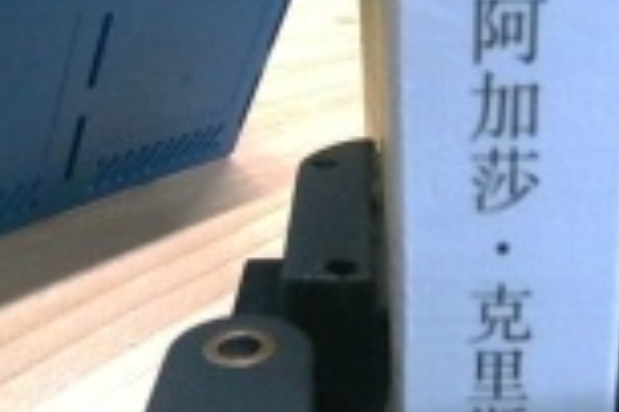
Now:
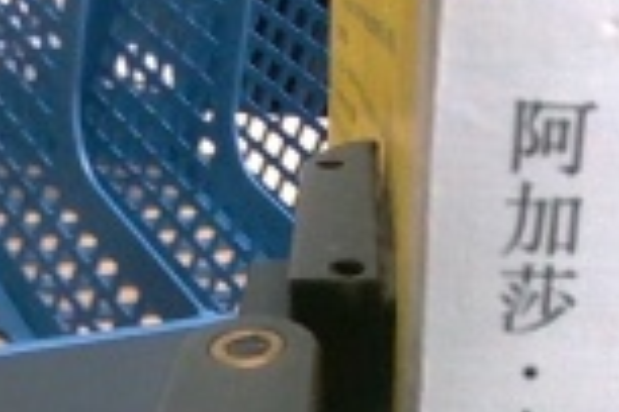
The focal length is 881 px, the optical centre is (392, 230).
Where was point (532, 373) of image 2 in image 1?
moved
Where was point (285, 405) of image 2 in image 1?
on the gripper
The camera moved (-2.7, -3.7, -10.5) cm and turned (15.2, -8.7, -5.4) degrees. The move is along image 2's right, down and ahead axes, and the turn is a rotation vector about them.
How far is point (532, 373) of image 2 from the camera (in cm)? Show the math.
In image 1: it moved, so can't triangulate
Depth ≈ 6.6 cm
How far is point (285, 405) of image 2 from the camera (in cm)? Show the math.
In image 1: it moves with the camera, so can't triangulate
Depth ≈ 7.0 cm
